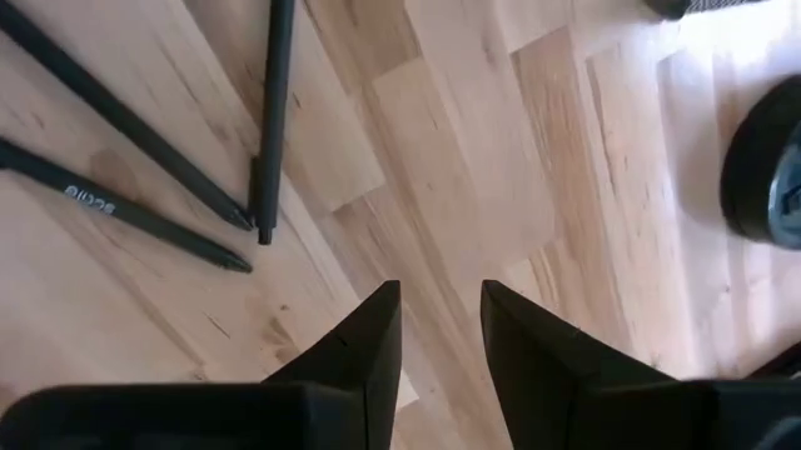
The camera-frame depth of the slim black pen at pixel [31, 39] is 15 cm.
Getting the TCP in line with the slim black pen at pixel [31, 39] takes 15 cm left and 7 cm up.
